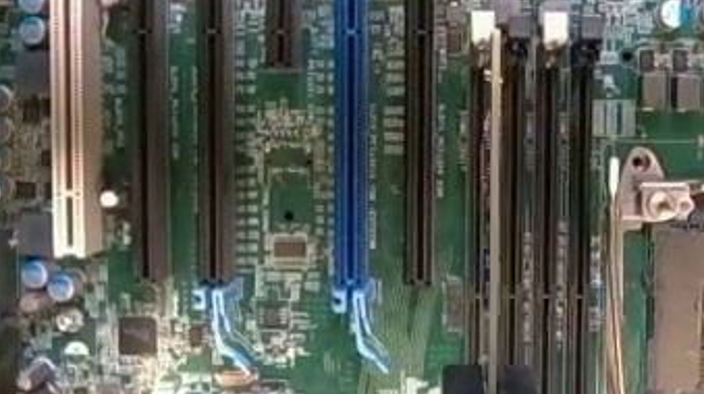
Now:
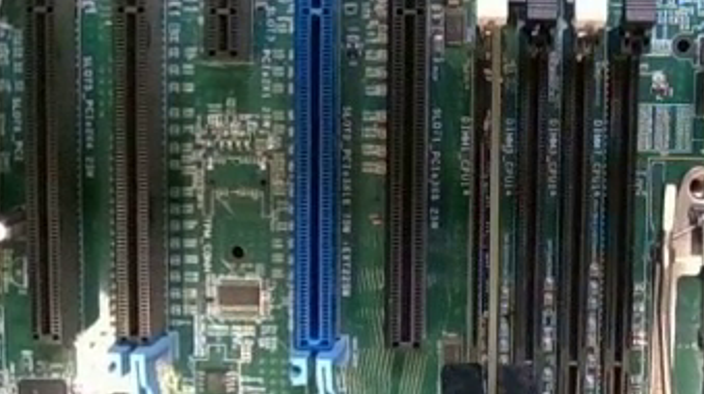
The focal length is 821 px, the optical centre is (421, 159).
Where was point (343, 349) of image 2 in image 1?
[371, 289]
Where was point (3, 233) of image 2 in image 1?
[114, 200]
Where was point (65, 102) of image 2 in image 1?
[159, 101]
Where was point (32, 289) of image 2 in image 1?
[134, 244]
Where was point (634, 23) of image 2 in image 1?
[588, 40]
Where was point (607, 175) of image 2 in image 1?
[570, 154]
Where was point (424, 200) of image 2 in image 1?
[432, 174]
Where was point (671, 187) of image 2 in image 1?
[617, 163]
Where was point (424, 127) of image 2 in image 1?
[432, 118]
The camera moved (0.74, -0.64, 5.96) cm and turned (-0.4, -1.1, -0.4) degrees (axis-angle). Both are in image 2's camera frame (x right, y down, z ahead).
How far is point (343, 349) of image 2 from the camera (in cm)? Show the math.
Same point in image 1: (371, 289)
Lens distortion: small
With the camera's turn undone = (371, 289) rotated by (0.4, 1.1, 0.4) degrees = (386, 283)
Disparity in y = 283 - 349 = -66 px
Pixels from centre = 283 - 159 = 124 px
Depth = (focal length × move down - pixels from centre × move ahead) / disparity = (821 × (-0.64) - 124 × 5.96) / (-66) = (-525.44 - 739.04) / (-66) = -1264.48 / (-66) = 19.2 cm
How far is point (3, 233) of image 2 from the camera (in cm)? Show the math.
Same point in image 1: (114, 200)
Lens distortion: small
With the camera's turn undone = (114, 200) rotated by (0.4, 1.1, 0.4) degrees = (132, 192)
Disparity in x = 132 - 3 = 129 px
Pixels from centre = 132 - 421 = -289 px
Depth = (focal length × move right - pixels from centre × move ahead) / disparity = (821 × 0.74 - (-289) × 5.96) / 129 = (607.54 - (-1722.44)) / 129 = 2329.98 / 129 = 18.1 cm
